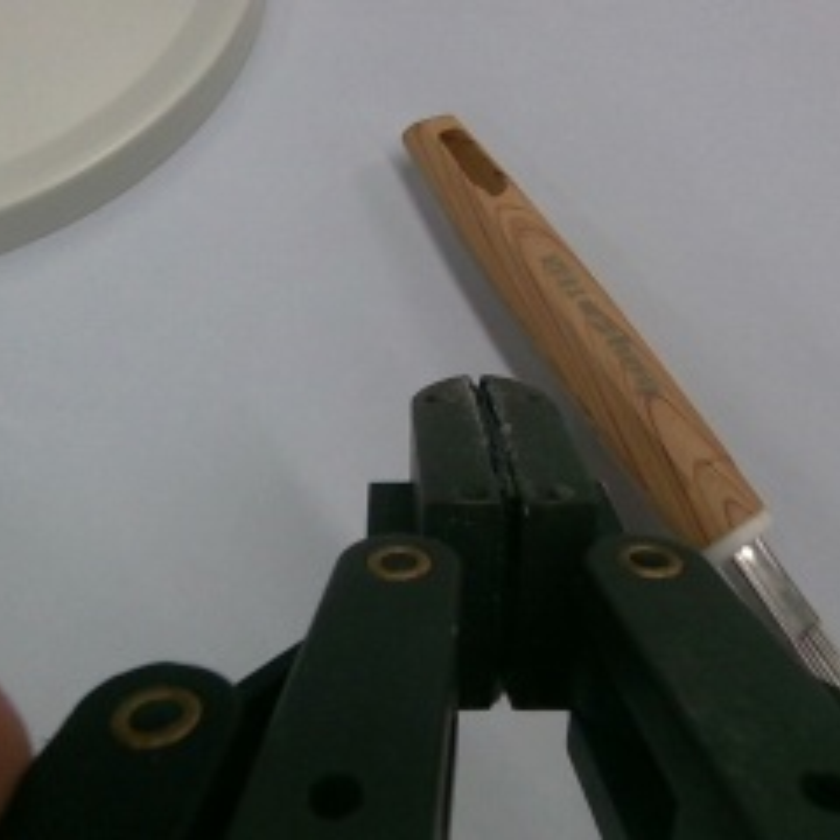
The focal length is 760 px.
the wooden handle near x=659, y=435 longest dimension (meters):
0.120
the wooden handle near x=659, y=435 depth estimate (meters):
0.156
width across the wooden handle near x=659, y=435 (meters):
0.018
